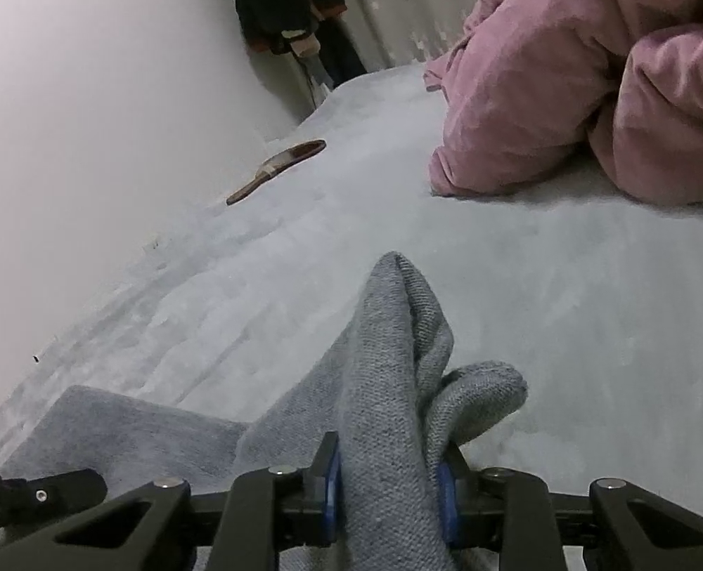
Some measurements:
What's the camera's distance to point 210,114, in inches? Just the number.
77.6
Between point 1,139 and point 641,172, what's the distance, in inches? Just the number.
57.8
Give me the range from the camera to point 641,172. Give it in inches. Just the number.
12.4
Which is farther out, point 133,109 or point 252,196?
point 133,109
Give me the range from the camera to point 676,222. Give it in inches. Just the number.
11.3
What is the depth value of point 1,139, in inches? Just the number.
45.6
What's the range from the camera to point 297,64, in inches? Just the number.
95.3
